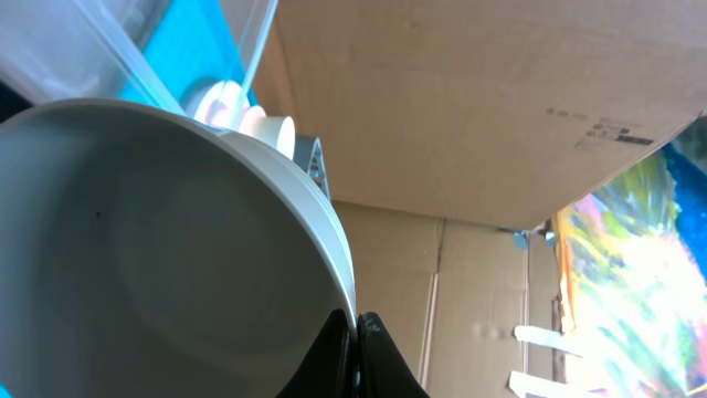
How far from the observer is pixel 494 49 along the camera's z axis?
1.911 ft

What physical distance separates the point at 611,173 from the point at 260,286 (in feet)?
3.02

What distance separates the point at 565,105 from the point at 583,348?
79.0 cm

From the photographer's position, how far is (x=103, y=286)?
0.13 metres

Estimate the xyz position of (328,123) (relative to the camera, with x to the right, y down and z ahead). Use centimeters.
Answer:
(-6.2, -18.1, 84.7)

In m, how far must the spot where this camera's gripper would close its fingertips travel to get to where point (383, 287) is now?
1.12

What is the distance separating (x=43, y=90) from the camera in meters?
0.22

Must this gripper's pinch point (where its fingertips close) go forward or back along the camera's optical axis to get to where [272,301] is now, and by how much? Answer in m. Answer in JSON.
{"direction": "forward", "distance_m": 0.042}

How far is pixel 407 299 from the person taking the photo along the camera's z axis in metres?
1.16

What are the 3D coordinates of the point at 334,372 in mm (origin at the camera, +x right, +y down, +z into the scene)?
(-4, 30, 62)

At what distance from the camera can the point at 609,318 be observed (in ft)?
3.54

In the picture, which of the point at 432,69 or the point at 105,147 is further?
the point at 432,69

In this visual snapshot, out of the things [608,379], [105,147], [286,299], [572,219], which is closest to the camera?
[105,147]

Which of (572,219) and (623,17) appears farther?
(572,219)

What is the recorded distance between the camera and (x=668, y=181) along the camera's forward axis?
1215mm

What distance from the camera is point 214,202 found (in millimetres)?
131

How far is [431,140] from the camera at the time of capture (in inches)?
32.73

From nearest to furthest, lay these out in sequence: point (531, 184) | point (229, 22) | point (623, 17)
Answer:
point (229, 22), point (623, 17), point (531, 184)

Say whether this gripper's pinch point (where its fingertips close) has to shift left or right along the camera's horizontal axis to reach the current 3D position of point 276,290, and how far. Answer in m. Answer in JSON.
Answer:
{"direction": "left", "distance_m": 0.028}

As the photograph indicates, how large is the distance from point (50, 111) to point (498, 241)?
4.148ft

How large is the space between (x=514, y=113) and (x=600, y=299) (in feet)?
2.52

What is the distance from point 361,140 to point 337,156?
0.11m

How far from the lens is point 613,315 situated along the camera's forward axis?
108.0 centimetres

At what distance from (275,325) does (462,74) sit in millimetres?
615

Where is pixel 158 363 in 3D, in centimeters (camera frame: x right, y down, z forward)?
(-7.4, 6.1, 13.4)

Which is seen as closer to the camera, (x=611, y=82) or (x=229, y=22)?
(x=229, y=22)

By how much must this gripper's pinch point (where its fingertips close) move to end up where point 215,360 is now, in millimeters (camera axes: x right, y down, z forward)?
(-54, 30, 45)
